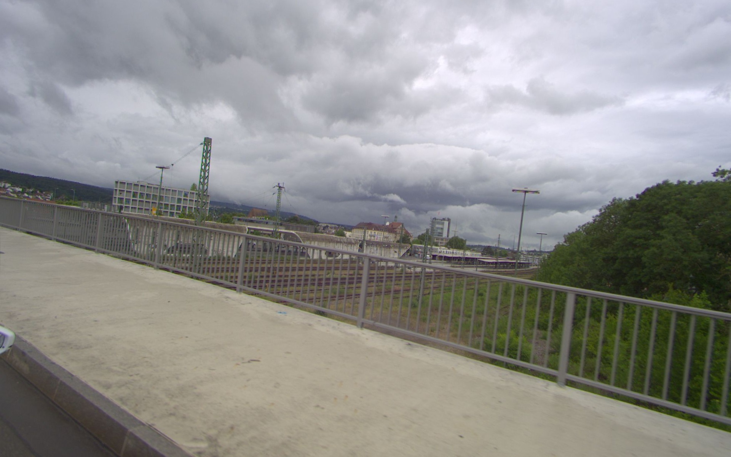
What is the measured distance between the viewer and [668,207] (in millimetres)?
41698

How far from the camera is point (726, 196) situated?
33344mm

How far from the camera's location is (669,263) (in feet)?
123

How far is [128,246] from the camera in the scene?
8.21 metres

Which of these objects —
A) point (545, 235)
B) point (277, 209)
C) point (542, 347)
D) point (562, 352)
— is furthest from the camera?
point (277, 209)

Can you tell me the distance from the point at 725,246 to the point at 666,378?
1763 cm

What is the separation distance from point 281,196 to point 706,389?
64.0 m

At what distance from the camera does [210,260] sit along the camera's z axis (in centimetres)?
692

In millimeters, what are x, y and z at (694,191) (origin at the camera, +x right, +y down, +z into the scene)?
(36793, -5117, 42233)

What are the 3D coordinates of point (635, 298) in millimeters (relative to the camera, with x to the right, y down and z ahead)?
(30823, 6614, 43199)

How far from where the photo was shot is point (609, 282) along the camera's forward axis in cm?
5809

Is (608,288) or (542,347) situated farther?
(608,288)

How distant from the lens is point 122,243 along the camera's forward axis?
8.29m

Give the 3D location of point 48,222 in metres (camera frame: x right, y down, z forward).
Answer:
(-8.85, -0.43, 10.44)

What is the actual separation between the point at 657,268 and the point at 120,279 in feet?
158

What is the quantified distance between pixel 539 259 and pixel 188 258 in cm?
6245

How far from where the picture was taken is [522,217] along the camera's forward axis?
2341 cm

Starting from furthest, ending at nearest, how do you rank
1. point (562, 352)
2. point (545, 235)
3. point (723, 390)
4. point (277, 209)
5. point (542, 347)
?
1. point (277, 209)
2. point (545, 235)
3. point (542, 347)
4. point (562, 352)
5. point (723, 390)

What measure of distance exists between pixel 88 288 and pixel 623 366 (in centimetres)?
2962

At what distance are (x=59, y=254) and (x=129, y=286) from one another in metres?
4.08

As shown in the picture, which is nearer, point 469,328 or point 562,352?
point 562,352

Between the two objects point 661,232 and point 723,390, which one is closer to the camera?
point 723,390

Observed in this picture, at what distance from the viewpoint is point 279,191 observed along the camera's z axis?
7213cm
